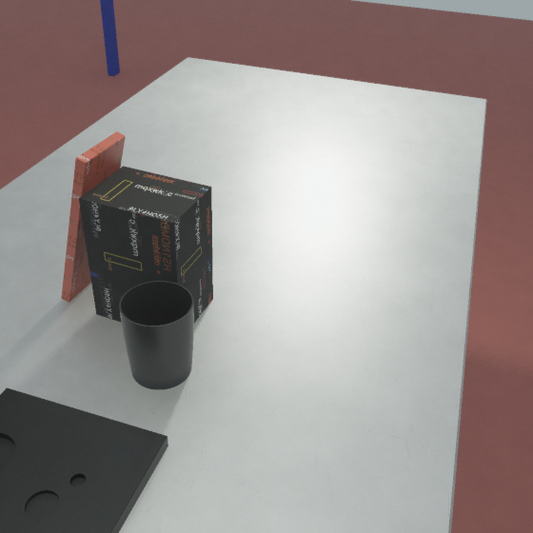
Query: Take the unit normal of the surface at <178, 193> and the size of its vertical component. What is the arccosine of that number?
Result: 0°
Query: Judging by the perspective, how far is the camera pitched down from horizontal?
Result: 35°
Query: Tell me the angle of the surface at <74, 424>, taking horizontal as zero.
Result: 0°
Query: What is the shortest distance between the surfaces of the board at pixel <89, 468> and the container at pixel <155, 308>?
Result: 4.4 centimeters
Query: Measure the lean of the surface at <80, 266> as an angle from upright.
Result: 15°
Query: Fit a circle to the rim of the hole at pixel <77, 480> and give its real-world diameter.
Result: 1.0 centimeters
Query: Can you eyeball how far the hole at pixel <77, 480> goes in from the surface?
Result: 0.4 centimeters
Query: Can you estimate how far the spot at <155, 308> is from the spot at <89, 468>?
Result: 13.7 centimeters
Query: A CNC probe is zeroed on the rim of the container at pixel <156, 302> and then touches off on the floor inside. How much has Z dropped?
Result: 6.4 centimeters
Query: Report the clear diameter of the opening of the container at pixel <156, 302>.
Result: 5.3 centimeters
